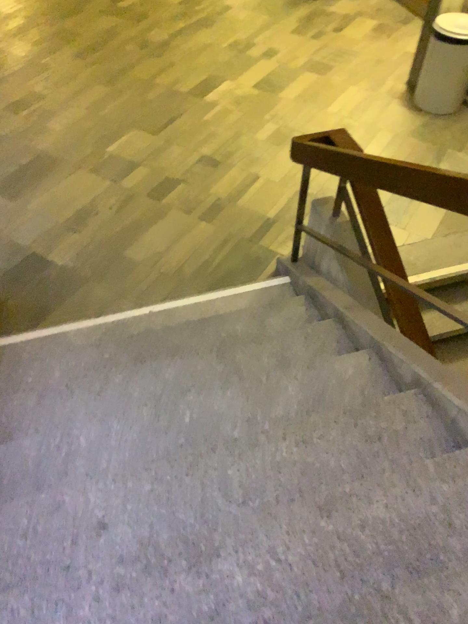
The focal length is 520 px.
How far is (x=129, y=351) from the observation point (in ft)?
8.83

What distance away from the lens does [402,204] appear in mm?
3816

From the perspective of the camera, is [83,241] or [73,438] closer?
[73,438]

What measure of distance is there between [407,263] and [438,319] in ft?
3.82

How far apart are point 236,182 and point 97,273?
4.57 ft

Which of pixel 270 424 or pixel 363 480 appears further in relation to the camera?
pixel 270 424

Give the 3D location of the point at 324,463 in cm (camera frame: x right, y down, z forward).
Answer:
(31, 54, 178)

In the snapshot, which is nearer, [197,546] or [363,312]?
[197,546]

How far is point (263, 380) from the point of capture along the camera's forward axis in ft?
7.56

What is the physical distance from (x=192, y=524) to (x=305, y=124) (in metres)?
3.98

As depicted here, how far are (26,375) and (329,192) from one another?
2.33 meters

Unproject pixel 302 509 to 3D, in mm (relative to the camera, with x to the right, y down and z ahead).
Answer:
(211, 621, 1575)

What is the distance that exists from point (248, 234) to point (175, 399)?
70.7 inches

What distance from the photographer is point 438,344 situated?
2.30 meters

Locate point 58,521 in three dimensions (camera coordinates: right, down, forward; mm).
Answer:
(-574, 711, 1700)

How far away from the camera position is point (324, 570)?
1431 millimetres

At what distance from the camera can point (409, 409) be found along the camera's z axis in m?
2.00

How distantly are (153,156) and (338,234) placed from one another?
6.67 feet

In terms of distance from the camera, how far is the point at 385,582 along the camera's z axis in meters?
1.40

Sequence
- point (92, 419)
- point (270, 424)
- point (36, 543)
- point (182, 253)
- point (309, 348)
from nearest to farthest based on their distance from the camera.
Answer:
point (36, 543)
point (270, 424)
point (92, 419)
point (309, 348)
point (182, 253)

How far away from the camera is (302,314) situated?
282cm

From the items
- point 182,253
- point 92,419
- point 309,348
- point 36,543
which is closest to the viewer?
point 36,543

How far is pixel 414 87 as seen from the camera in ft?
16.0
